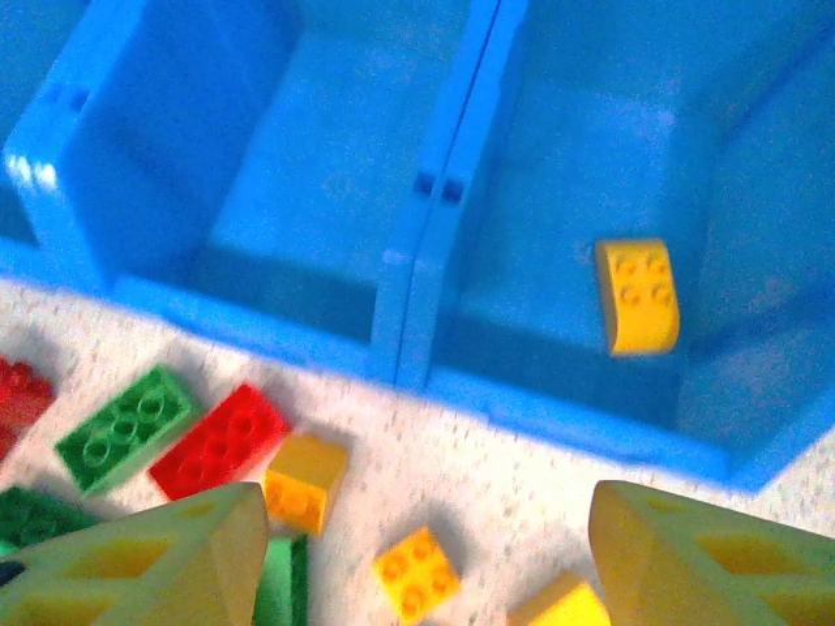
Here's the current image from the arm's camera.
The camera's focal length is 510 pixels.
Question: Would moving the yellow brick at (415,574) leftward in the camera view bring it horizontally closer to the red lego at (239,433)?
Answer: yes

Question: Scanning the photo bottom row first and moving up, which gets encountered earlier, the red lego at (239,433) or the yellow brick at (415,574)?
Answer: the yellow brick

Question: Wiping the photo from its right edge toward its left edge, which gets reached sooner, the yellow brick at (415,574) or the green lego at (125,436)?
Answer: the yellow brick

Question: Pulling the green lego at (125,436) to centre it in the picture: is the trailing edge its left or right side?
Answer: left

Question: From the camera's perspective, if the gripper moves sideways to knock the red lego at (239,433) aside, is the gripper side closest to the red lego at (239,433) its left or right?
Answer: left

